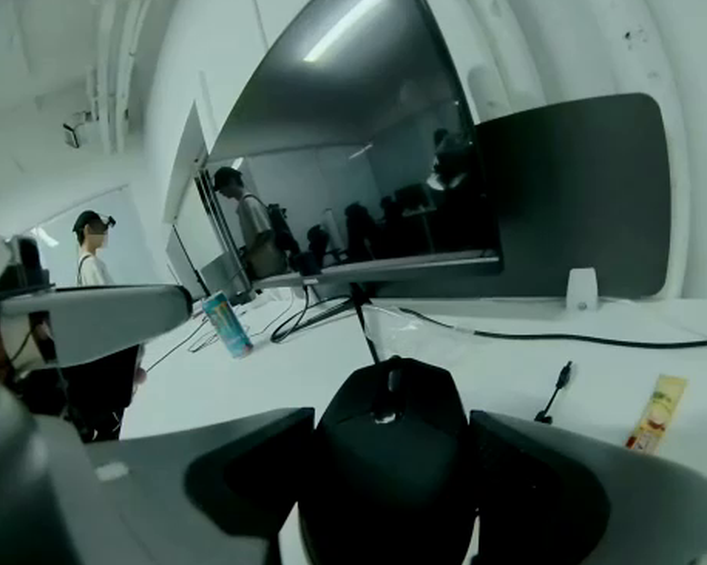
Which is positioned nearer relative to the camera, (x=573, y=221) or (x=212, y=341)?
(x=573, y=221)

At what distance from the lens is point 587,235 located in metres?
0.185

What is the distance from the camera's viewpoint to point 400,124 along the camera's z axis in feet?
0.618

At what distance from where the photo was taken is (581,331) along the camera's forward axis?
7.32 inches

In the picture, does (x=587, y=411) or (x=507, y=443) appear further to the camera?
(x=587, y=411)

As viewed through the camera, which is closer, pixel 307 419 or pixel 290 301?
pixel 307 419

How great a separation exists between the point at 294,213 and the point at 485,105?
0.306 metres

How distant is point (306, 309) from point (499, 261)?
18.86 inches

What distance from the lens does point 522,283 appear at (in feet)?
0.877

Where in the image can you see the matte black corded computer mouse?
(389, 516)

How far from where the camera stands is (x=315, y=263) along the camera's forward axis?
0.375m

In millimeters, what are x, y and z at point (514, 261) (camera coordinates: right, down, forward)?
(211, -30, 262)

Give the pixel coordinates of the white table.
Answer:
[619, 355]

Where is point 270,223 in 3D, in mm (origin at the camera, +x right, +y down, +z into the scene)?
(-150, -108, 417)

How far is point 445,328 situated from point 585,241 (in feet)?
0.696

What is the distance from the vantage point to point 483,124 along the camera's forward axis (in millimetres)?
216

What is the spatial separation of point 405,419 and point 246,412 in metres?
0.302

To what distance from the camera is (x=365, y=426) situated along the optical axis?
0.285 feet

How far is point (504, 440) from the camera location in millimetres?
61
